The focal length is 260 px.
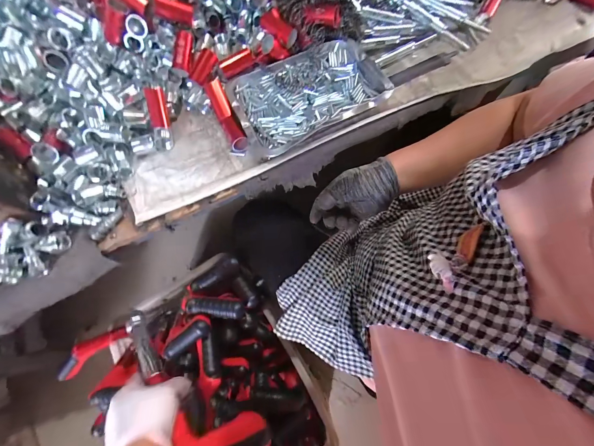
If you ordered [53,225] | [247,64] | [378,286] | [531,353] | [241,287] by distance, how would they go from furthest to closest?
[241,287], [247,64], [53,225], [378,286], [531,353]

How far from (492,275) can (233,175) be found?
0.364m

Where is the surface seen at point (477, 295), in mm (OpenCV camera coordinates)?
(120, 48, 173)

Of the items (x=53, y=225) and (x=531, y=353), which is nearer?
(x=531, y=353)

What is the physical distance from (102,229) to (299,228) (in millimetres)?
373

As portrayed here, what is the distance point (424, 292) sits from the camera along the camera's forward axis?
216 mm

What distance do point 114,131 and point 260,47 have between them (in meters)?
0.299

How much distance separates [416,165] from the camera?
384 mm

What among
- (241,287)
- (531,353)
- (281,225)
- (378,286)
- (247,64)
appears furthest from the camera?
(281,225)

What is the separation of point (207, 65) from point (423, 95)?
38.9 centimetres

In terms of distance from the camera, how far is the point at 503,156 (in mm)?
251

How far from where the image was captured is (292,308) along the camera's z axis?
487 millimetres

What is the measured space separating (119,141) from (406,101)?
49.2 cm

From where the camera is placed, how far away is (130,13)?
429 millimetres

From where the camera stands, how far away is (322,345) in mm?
490

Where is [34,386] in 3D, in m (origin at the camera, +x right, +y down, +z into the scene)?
(-0.907, 0.566, 0.901)

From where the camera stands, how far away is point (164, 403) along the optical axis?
0.294 meters

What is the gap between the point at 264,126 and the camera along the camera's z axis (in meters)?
0.443

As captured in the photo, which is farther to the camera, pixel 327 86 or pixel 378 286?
pixel 327 86

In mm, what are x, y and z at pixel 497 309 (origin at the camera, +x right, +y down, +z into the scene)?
(123, 53, 159)

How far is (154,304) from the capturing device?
2.328 ft

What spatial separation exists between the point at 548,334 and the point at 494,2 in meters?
0.685

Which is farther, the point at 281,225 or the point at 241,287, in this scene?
the point at 281,225
